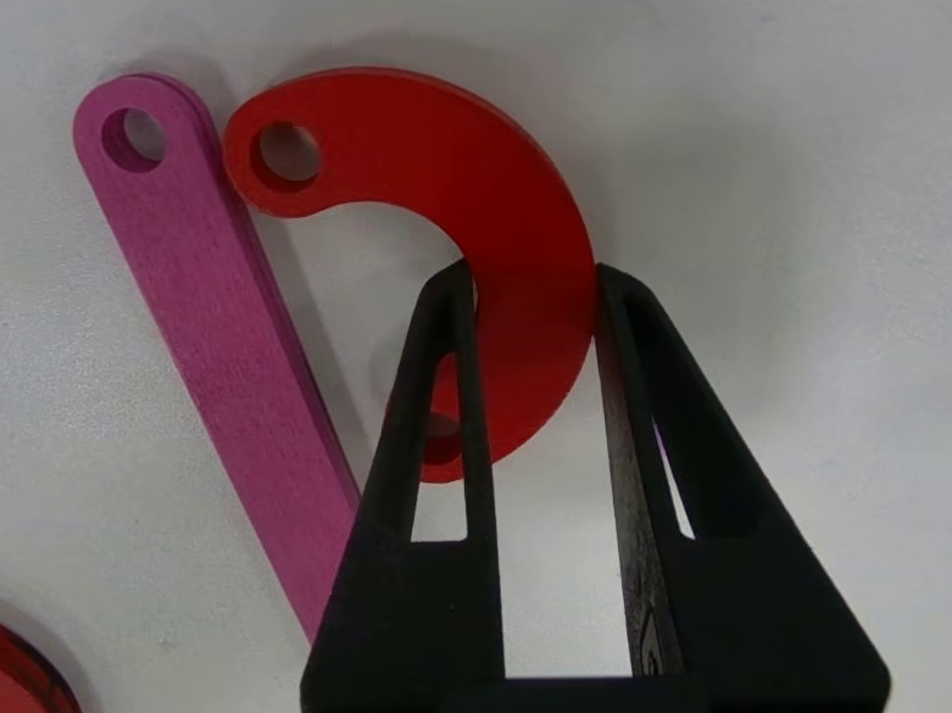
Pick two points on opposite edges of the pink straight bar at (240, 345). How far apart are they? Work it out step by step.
Real size ≈ 2.0 cm
Edge pixels: (180, 374), (291, 322)
Apparent size = sqrt((291 - 180)^2 + (374 - 322)^2) = 123 px
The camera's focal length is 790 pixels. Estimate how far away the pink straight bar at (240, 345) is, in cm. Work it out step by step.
Distance from the camera = focal length * real size / apparent size = 790 * 2.0 / 123 = 12.8 cm
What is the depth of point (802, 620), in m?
0.070
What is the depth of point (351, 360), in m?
0.133
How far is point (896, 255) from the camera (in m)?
0.126
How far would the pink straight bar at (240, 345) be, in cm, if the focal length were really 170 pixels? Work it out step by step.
Distance from the camera = focal length * real size / apparent size = 170 * 2.0 / 123 = 2.8 cm
